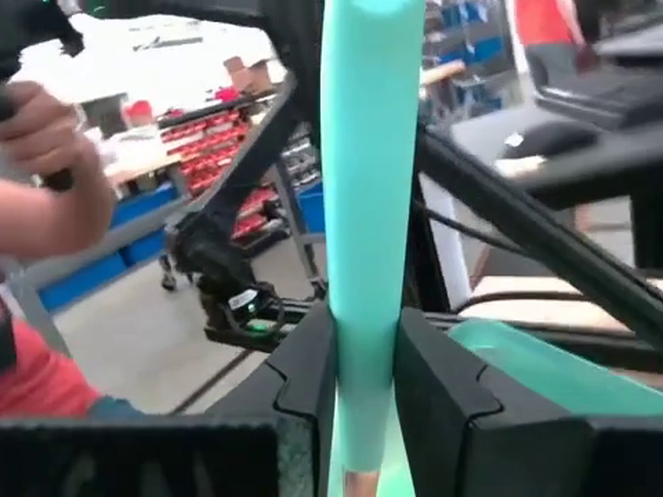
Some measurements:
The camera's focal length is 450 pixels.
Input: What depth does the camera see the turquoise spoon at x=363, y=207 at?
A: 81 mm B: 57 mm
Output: A: 81 mm
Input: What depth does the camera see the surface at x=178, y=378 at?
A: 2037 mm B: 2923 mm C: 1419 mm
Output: A: 2037 mm
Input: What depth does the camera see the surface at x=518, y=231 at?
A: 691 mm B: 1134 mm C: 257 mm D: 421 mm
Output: C: 257 mm
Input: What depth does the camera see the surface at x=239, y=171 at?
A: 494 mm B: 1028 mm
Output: A: 494 mm
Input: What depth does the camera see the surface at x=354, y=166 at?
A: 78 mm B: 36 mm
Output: A: 78 mm
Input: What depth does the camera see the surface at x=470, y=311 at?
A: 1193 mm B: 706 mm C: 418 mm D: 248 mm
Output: C: 418 mm
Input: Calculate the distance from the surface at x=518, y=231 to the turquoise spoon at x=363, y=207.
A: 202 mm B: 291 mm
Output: A: 202 mm
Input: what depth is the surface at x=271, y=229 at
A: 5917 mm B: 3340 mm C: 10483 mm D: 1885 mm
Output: B: 3340 mm
